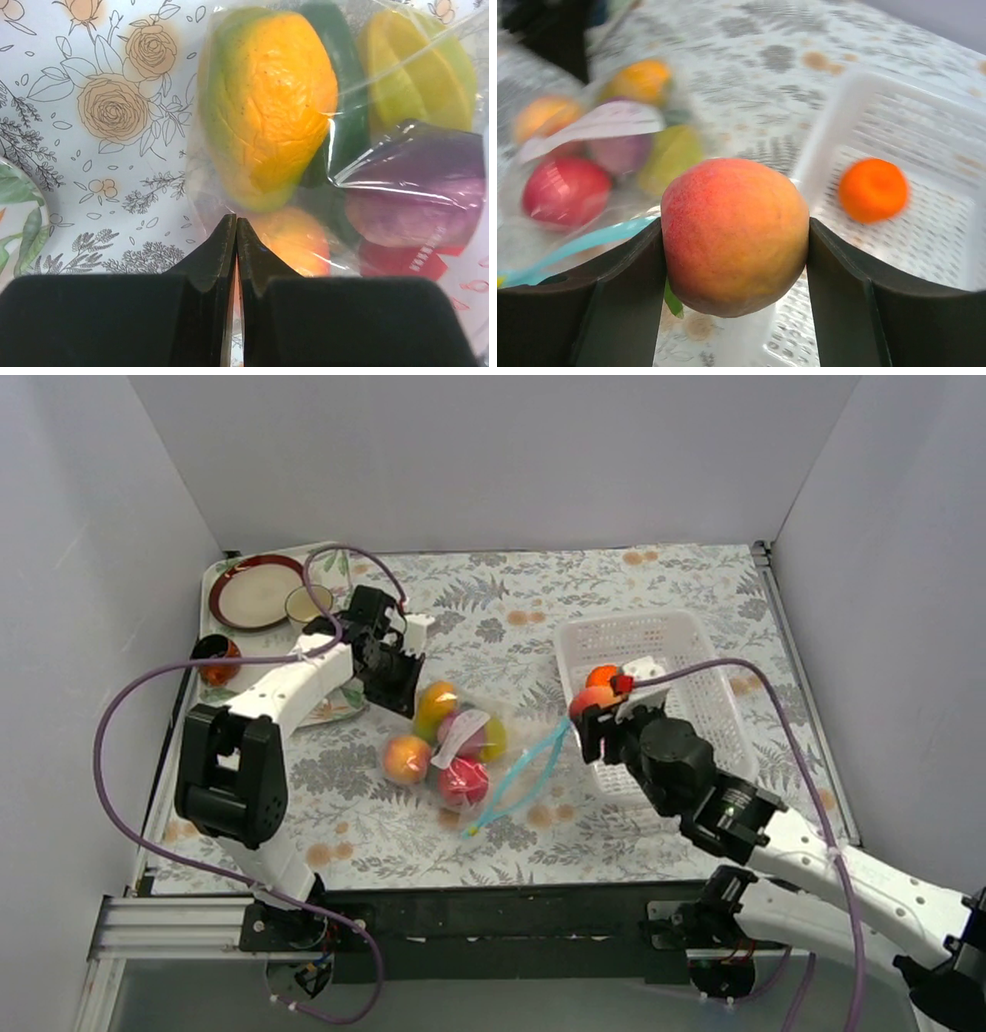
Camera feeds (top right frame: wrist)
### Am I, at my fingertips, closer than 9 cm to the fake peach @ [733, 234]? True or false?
True.

